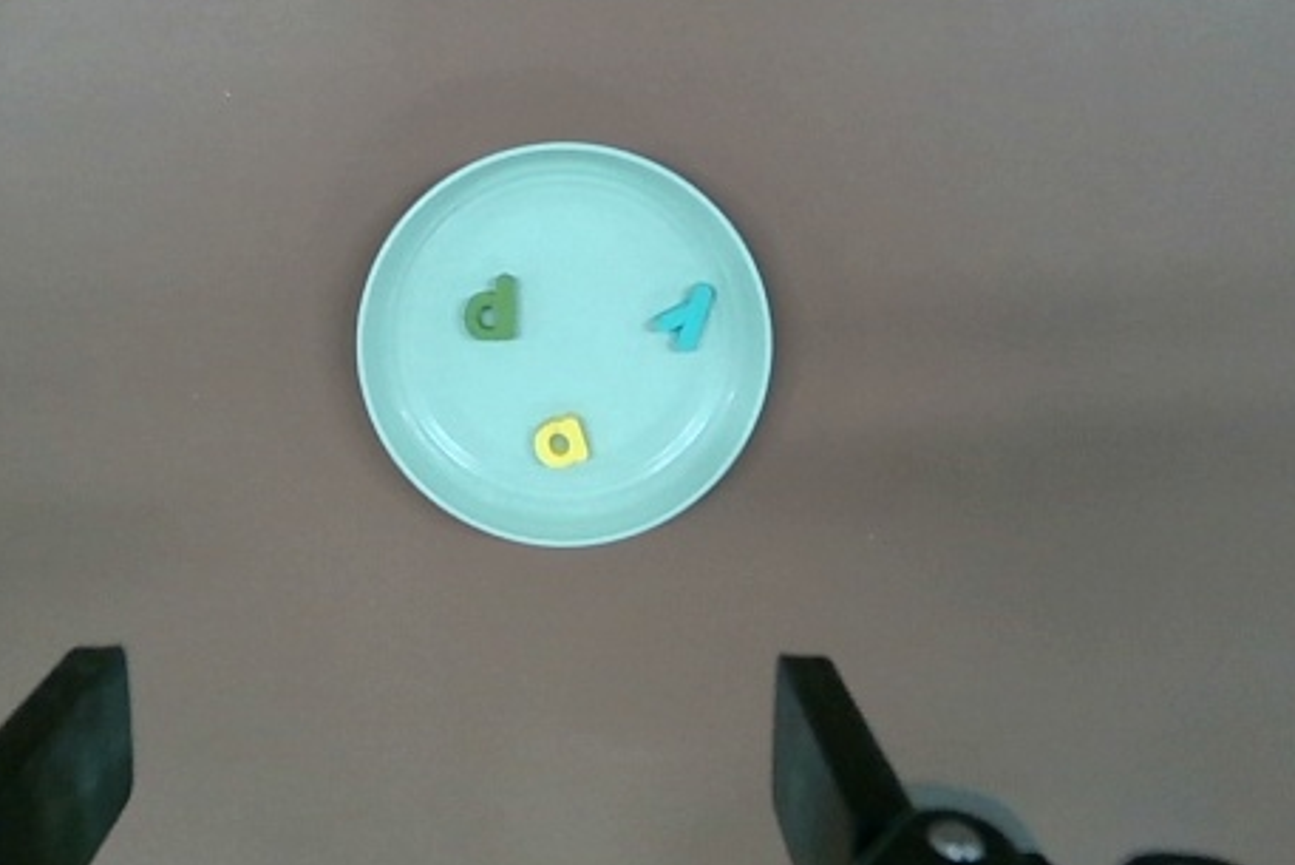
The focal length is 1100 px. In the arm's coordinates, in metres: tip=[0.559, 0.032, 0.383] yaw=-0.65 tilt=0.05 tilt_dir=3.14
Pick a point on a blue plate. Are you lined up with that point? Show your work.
Blue plate: pixel (562, 319)
Going straight down, the gripper lands at: (532, 289)
Offset right in the image ~ 0.014 m
Offset up in the image ~ -0.015 m
Image right, in the arm's axes = (cos(yaw), sin(yaw)) = (cos(-0.65), sin(-0.65)) = (0.796, -0.605)
Image up, in the arm's axes = (-sin(yaw), cos(yaw)) = (0.605, 0.796)
Move = offset right * image right + offset up * image up = 0.014 * (0.796, -0.605) + (-0.015) * (0.605, 0.796) = (0.002, -0.020) m
New position = tip + move = (0.559, 0.032) + (0.002, -0.020) = (0.561, 0.012) m
Length of the move = sqrt(0.002**2 + (-0.020)**2) = 0.02010 m
Lined up (within 0.02 m)? 0.02010 >= 0.02, so no
